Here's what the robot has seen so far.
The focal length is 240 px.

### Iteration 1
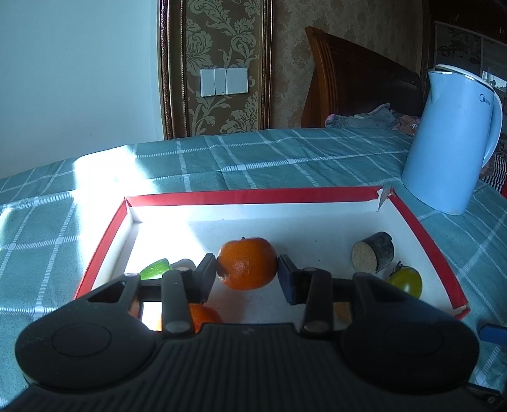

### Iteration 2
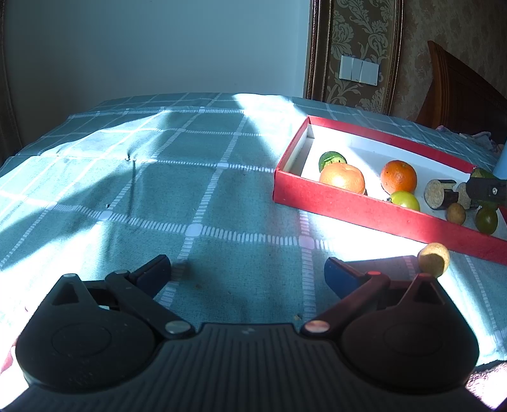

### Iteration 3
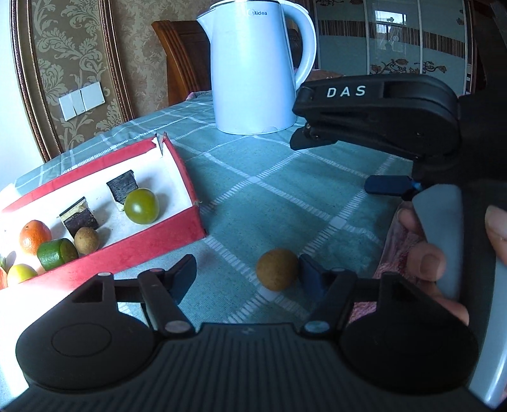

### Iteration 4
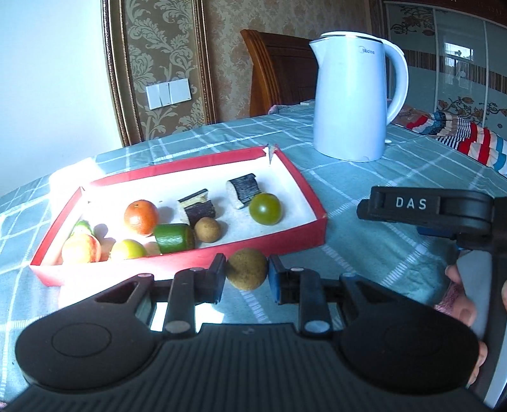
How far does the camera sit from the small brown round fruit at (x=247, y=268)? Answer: 134 mm
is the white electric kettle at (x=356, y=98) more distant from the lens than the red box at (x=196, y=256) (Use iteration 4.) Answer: yes
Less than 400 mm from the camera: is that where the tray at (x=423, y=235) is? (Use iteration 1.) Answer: yes
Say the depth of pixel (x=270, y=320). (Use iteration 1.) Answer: 168 mm
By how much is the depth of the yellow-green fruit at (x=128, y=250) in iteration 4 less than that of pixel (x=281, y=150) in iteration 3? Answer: 123 mm
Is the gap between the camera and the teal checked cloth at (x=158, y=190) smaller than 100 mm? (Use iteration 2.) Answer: no
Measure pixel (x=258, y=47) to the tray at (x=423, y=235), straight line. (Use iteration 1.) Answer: 776 mm
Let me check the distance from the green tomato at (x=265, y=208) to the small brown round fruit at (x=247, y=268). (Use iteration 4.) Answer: 113 mm
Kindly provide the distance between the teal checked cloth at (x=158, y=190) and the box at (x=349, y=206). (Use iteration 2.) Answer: 180 mm
